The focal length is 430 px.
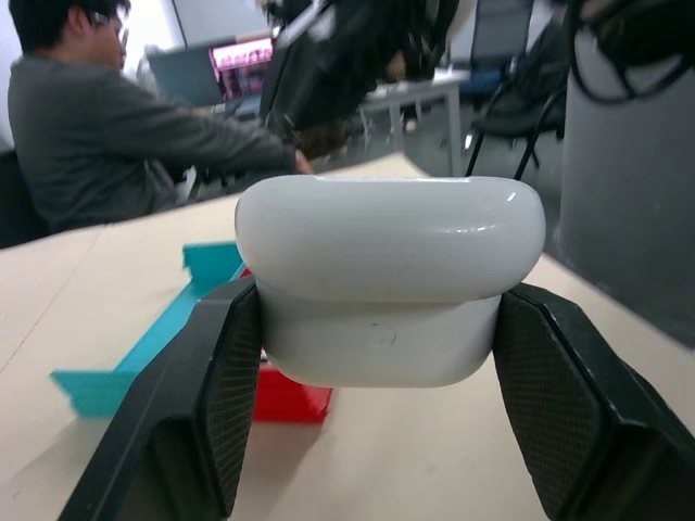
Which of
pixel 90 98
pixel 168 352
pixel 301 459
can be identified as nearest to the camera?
pixel 168 352

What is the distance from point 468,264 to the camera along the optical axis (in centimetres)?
7.4

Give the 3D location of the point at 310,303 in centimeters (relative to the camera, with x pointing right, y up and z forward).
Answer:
(-0.7, -0.8, 8.6)

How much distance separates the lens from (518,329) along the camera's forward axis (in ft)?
0.272

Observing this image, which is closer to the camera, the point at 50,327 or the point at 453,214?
the point at 453,214

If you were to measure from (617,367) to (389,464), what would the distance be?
15.7 cm

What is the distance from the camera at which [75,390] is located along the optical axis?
25.1 cm

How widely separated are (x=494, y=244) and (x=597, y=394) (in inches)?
1.08

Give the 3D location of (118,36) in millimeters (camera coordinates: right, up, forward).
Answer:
(-487, 485, 908)

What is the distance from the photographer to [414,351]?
8.7 centimetres

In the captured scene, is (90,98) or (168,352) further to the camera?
(90,98)

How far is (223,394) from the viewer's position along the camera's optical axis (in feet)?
0.218

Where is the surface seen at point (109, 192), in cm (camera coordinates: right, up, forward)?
(-50.3, 14.7, 90.3)

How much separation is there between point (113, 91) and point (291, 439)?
0.885m

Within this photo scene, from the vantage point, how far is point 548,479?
0.069 metres

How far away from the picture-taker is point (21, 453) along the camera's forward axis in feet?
0.798

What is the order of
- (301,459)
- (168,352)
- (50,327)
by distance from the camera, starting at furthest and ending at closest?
(50,327) > (301,459) > (168,352)

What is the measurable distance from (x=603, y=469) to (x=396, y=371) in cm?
3.9

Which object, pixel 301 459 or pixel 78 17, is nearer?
pixel 301 459

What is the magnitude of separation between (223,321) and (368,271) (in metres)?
0.028

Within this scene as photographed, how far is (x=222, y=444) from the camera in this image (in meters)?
0.066

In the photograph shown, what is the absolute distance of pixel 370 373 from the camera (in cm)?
8.9

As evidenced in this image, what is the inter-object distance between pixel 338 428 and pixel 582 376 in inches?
6.93
